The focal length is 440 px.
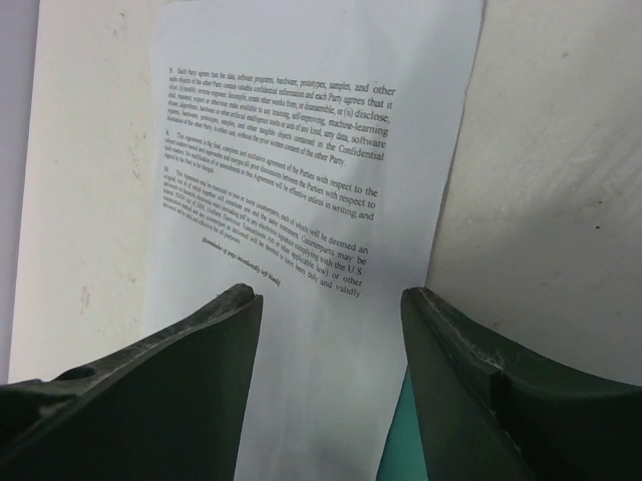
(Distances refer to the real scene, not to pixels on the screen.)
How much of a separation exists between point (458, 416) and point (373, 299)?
8.2cm

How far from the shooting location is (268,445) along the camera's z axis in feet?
0.739

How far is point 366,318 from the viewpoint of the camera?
0.550 feet

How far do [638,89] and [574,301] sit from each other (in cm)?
5.5

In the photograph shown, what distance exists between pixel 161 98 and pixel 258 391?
0.181 meters

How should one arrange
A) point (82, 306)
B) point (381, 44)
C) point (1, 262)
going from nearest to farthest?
point (381, 44) → point (82, 306) → point (1, 262)

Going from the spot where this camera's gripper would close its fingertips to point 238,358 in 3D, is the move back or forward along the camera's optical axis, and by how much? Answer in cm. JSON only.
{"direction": "back", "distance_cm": 3.0}

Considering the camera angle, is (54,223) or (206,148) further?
(54,223)

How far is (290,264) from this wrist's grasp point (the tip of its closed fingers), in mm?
51

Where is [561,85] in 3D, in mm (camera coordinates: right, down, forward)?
(63, -41, 111)

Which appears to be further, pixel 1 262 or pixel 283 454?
pixel 1 262

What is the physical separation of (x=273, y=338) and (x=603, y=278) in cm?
14.6

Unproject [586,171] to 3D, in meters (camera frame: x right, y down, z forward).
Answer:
(0.069, -0.018, 0.109)

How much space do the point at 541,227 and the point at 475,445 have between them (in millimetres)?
68

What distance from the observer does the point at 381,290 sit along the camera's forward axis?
16.1cm

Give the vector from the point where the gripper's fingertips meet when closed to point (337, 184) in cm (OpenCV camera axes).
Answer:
(0.3, -4.0, 2.2)

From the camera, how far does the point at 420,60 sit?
0.457 feet

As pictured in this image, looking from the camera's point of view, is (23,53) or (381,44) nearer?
(381,44)

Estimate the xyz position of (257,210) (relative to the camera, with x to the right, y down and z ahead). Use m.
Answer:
(-0.030, -0.014, 0.211)

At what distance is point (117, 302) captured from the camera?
0.355 m

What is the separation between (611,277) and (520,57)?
0.209 feet

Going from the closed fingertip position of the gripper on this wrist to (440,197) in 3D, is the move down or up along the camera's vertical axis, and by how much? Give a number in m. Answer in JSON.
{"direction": "up", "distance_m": 0.032}

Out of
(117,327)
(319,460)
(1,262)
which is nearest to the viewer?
(319,460)

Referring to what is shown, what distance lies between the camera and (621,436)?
1.60 inches

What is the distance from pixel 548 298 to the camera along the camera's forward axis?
11.9 cm

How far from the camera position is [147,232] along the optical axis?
0.986 ft

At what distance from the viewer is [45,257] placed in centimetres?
49.3
